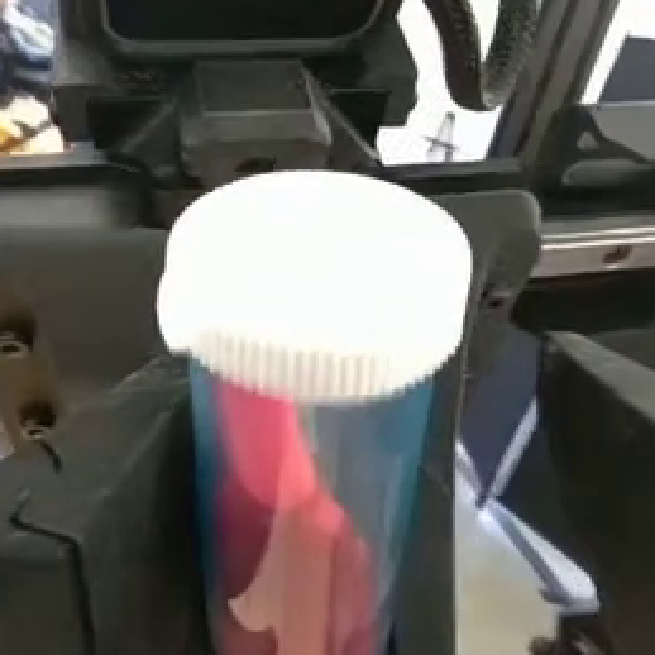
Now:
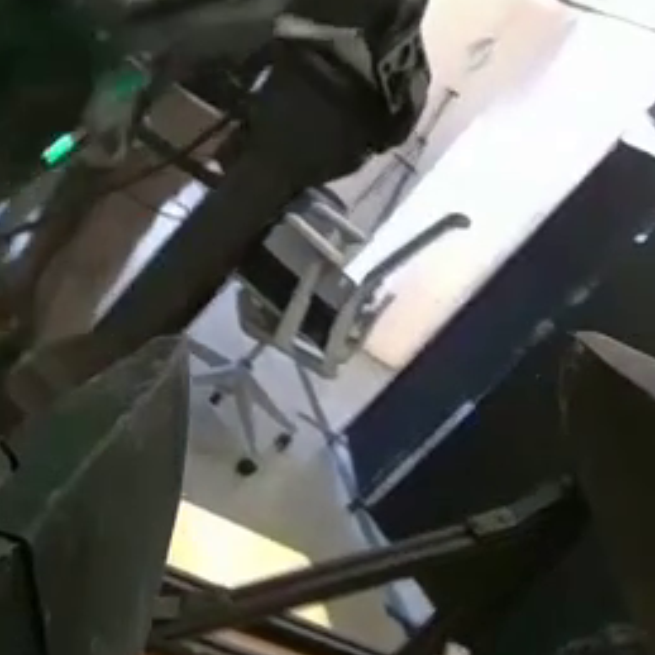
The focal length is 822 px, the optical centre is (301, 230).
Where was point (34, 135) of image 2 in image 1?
moved
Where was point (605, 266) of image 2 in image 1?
hidden
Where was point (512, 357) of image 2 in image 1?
hidden
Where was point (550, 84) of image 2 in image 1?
hidden
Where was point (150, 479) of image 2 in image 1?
on the gripper
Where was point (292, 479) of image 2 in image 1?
hidden
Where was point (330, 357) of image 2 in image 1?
hidden
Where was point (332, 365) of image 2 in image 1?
hidden
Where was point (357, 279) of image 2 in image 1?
hidden
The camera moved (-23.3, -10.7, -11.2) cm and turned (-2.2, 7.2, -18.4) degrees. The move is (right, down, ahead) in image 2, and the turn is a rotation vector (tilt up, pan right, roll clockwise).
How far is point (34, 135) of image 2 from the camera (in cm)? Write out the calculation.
Same point in image 1: it moved, so can't triangulate
Estimated depth ≈ 22.2 cm
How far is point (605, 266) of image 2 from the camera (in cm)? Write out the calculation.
Same point in image 1: hidden, so can't triangulate
Estimated depth ≈ 289.1 cm
